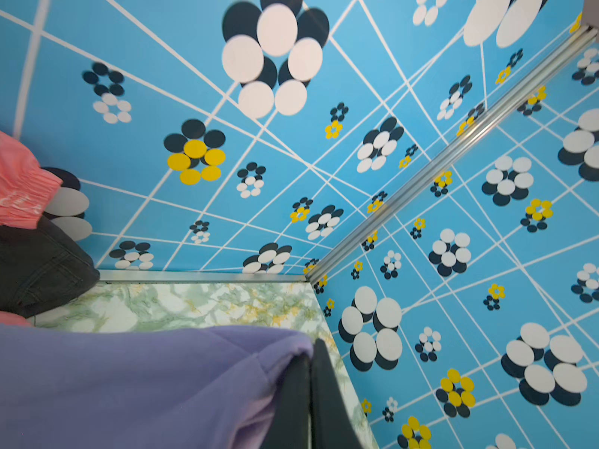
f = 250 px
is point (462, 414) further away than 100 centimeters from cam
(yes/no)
No
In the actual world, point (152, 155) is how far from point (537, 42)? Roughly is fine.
Straight line: 80 centimeters.
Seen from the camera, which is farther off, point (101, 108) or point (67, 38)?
Point (101, 108) sits farther back.
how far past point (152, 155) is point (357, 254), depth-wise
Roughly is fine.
Looks like 46 centimeters.
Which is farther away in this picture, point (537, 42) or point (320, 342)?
The more distant is point (537, 42).
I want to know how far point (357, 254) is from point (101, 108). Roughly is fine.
My estimate is 72 centimeters.
